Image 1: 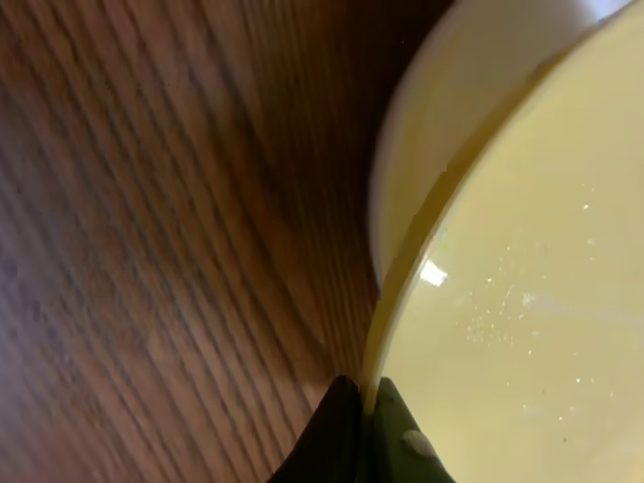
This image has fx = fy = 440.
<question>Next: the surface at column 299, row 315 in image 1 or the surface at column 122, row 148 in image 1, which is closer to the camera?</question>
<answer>surface at column 122, row 148 in image 1</answer>
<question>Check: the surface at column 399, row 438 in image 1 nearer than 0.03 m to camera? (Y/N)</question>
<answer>N.</answer>
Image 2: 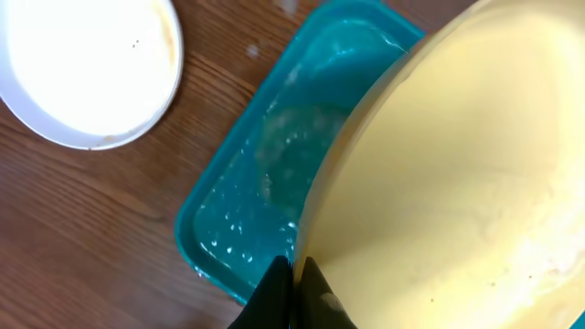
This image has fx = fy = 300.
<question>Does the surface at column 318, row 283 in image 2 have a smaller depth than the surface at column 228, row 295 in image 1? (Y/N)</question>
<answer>Y.</answer>
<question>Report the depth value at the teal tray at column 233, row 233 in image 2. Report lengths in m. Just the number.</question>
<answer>0.302</answer>
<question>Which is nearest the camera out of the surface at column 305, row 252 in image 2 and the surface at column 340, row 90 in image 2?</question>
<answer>surface at column 305, row 252 in image 2</answer>
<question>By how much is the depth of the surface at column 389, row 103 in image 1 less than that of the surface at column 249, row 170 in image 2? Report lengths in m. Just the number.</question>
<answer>0.133</answer>
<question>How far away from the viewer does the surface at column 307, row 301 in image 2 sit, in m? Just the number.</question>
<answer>0.066</answer>
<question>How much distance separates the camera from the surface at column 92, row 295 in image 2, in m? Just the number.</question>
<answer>0.322</answer>
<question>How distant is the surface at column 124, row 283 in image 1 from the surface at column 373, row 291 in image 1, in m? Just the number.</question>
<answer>0.092</answer>
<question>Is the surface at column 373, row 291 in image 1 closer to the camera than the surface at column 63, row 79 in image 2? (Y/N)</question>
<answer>Y.</answer>
